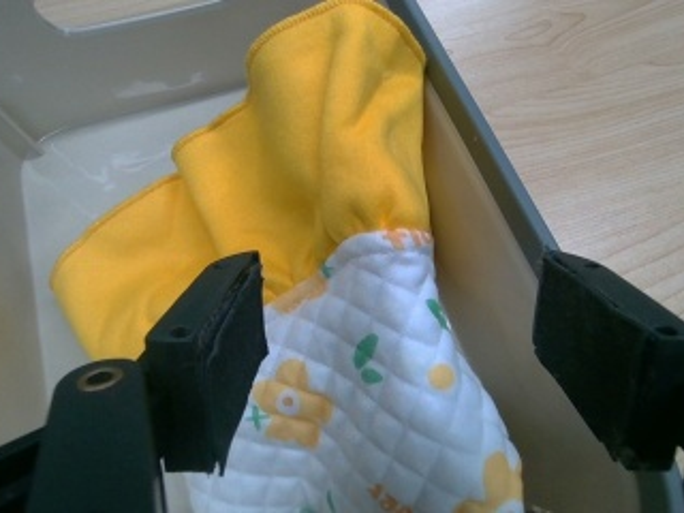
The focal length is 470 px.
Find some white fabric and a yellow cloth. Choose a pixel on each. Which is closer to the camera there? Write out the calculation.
White fabric: pixel (407, 432), depth: about 12.4 cm
Yellow cloth: pixel (298, 176), depth: about 14.8 cm
Compare the depths: 12.4 < 14.8
Closer: white fabric
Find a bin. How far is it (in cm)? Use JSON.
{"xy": [48, 112], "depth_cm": 22.5}
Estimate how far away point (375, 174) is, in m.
0.131
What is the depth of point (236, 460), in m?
0.158
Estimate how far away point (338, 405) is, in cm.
14.5
